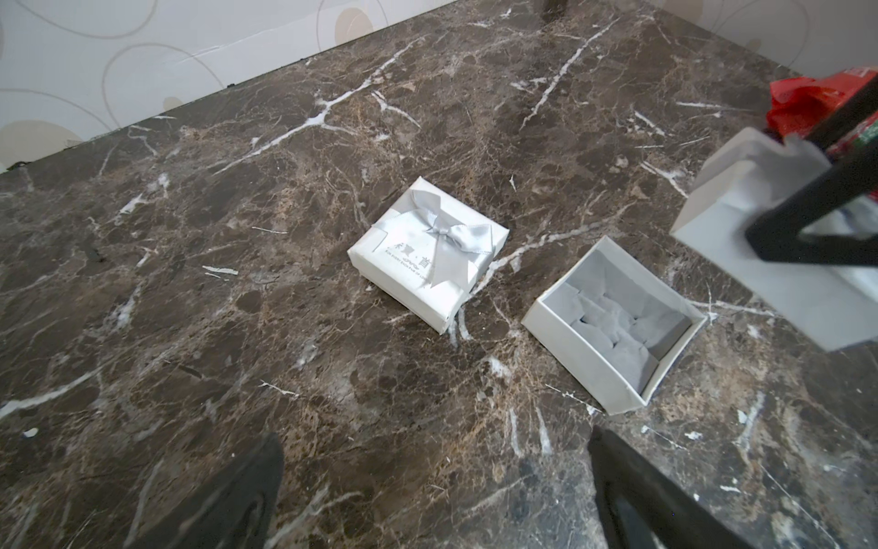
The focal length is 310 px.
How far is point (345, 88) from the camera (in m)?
0.321
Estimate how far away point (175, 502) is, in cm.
15.7
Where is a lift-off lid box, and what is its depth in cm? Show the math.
Pixel: (612, 328)
Edge pixels: (572, 374), (656, 277)
Apparent size = √((656 − 572)² + (374 − 277)²) = 128 px
True size ≈ 7.5 cm
Depth = focal length × true size ÷ apparent size = 310 × 7.5 ÷ 128 = 18.2 cm
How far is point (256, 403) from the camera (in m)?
0.180
